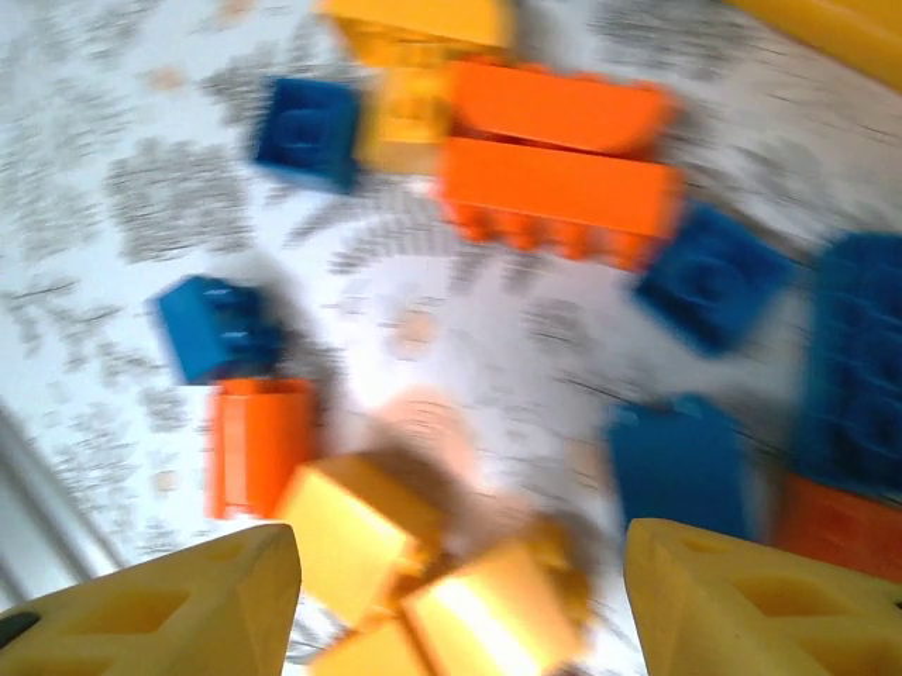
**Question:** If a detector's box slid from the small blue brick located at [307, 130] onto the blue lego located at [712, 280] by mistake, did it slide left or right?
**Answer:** right

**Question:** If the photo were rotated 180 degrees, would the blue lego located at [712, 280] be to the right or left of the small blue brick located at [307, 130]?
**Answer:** left

